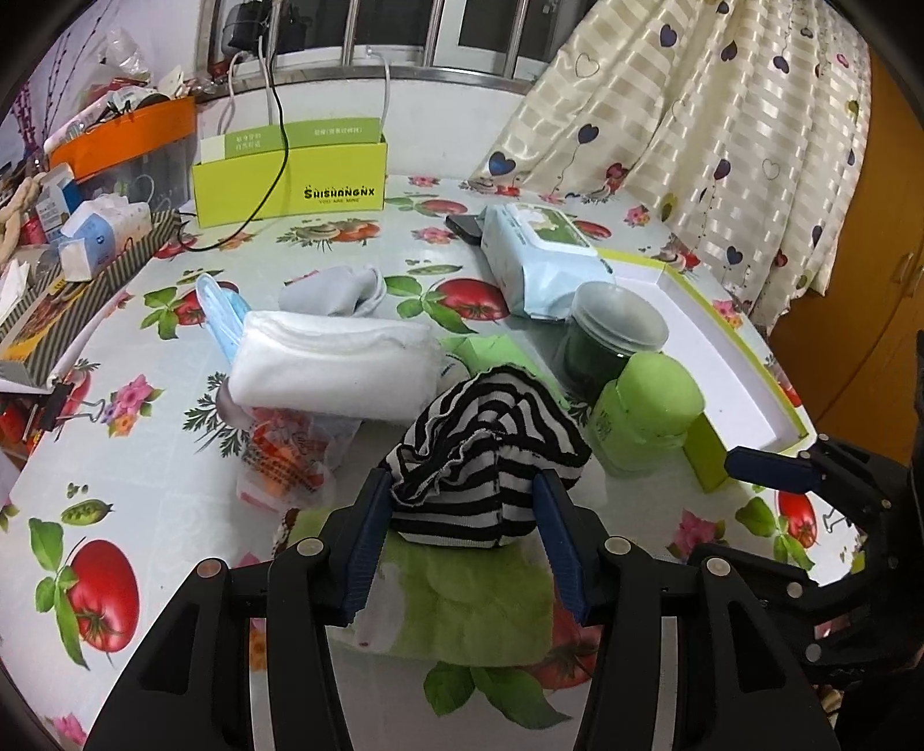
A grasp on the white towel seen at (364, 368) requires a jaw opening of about 0.043 meters.
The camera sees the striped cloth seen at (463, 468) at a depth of 0.117 meters.
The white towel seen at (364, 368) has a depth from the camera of 0.147 meters.
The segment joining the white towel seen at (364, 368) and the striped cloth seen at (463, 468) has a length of 0.062 meters.
